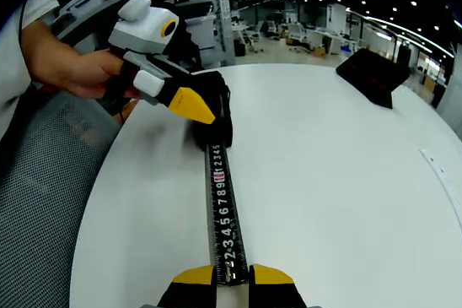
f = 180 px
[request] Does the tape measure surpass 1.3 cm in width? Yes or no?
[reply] yes
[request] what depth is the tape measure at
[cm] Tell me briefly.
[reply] Its depth is about 13.5 cm.
